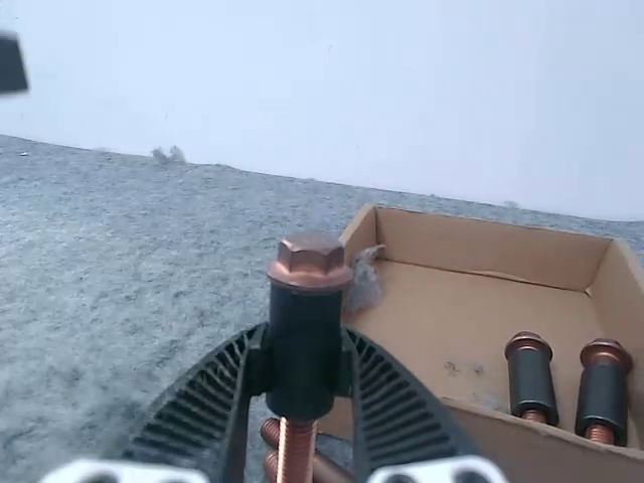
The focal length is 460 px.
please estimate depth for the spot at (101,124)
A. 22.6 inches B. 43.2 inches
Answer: A.
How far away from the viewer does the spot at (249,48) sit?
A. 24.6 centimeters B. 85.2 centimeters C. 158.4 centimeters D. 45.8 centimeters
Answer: D.
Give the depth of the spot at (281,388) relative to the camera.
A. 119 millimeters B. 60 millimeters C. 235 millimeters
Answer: A.
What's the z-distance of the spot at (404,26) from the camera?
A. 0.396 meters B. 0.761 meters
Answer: A.
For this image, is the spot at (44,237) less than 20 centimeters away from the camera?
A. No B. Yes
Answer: A.
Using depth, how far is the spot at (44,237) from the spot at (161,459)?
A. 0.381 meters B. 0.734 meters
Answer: A.
